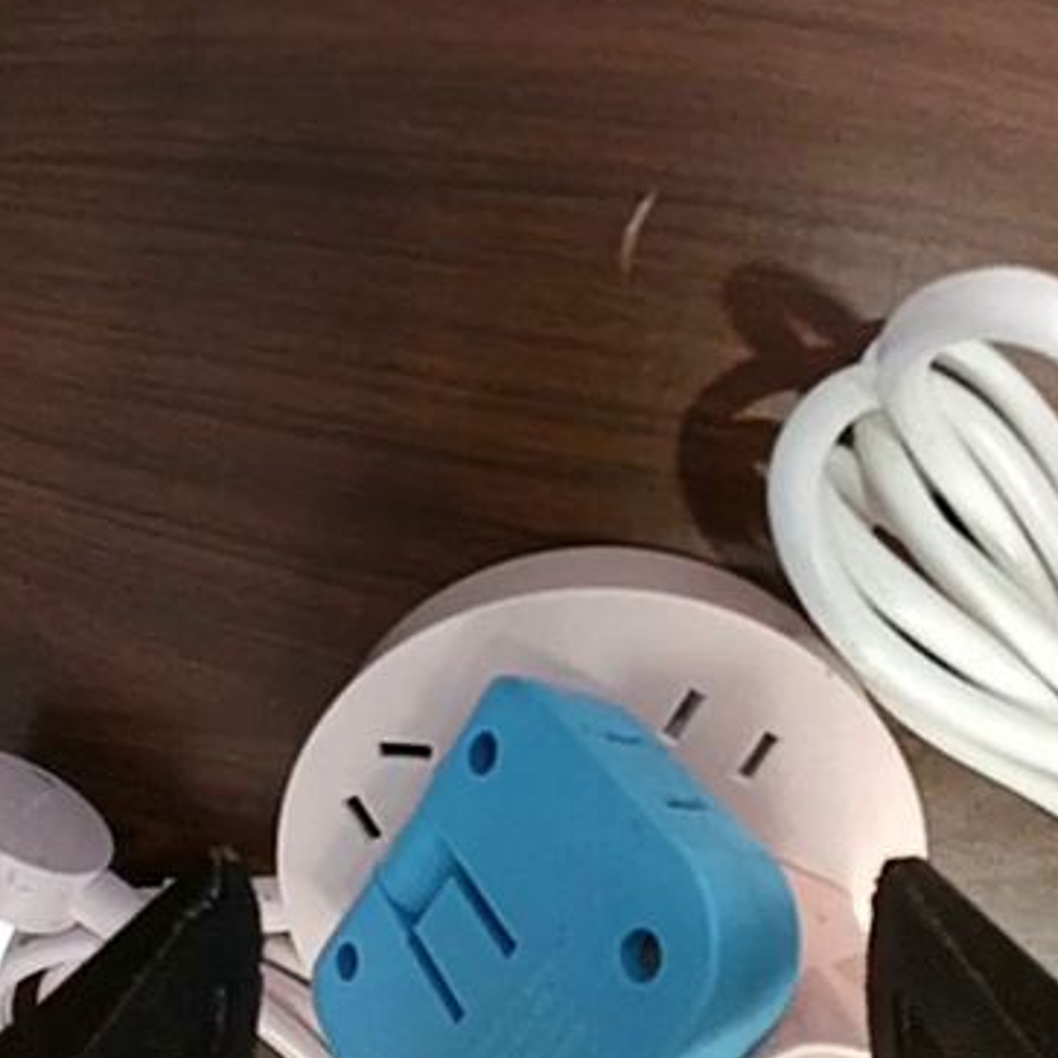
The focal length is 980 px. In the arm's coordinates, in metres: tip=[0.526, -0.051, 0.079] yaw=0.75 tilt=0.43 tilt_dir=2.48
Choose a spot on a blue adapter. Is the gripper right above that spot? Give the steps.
Blue adapter: pixel (569, 916)
Going straight down, the gripper lands at: (569, 872)
Error right in the image ≈ 0.000 m
Error up in the image ≈ -0.006 m
Image right, in the arm's axes = (cos(yaw), sin(yaw)) = (cos(0.75), sin(0.75)) = (0.732, 0.682)
Image up, in the arm's axes = (-sin(yaw), cos(yaw)) = (-0.682, 0.732)
Move = error right × image right + error up × image up = 0.000 × (0.732, 0.682) + (-0.006) × (-0.682, 0.732) = (0.004, -0.004) m
Target = tip + move = (0.526, -0.051) + (0.004, -0.004) = (0.530, -0.055) m
Length of the move = √(0.004² + (-0.004)²) = 0.006 m
Lined up (within 0.02 m)? 0.006 < 0.02, so yes
